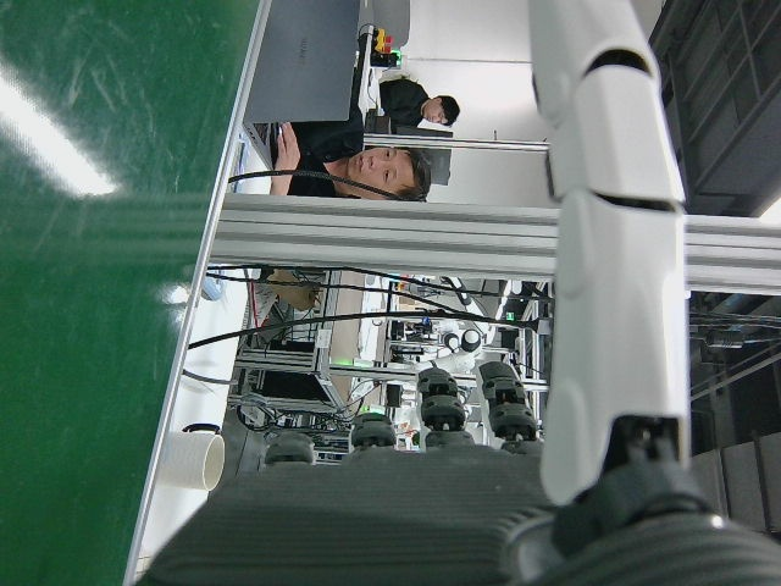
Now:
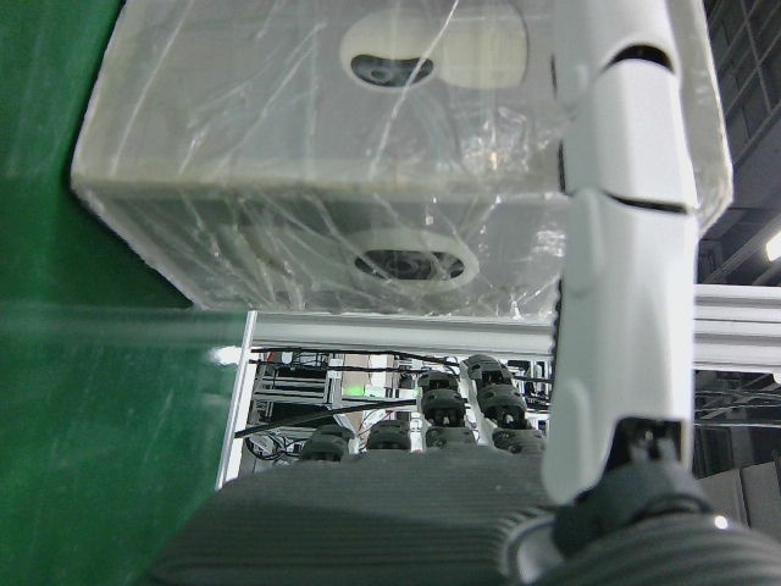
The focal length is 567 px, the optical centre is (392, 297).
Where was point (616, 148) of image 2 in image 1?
moved
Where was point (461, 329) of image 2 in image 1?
[411, 248]
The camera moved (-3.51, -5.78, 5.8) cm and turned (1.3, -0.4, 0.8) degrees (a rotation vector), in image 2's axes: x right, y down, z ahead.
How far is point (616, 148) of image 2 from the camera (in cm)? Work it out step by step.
Same point in image 1: it moved, so can't triangulate
Depth by eye ≈ 9.1 cm
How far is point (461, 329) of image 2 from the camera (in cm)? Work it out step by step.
Same point in image 1: (411, 248)
Lens distortion: small
With the camera's turn undone = (411, 248) rotated by (-1.3, 0.4, -0.8) degrees = (414, 261)
Disparity in y = 261 − 329 = -68 px
Pixels from centre = 261 − 297 = -36 px
Depth = (focal length × move down − pixels from centre × move ahead) / disparity = (567 × (-5.78) − (-36) × 5.8) / (-68) = (-3277.26 − (-208.8)) / (-68) = -3068.46 / (-68) = 45.1 cm
